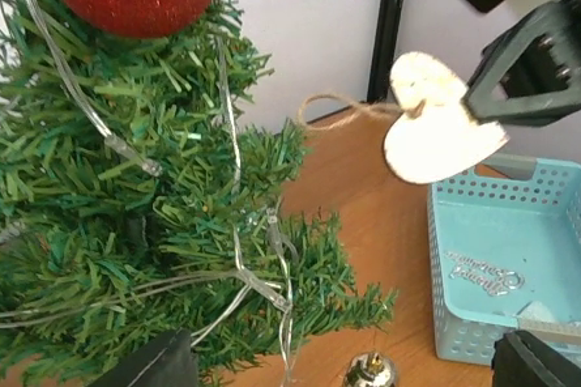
To line up with the heart, the gripper should sidestep right.
Toward the tree, the heart must move in the image in this vertical direction: down.
Pushing the heart to the tree moves it, in depth from the camera, closer
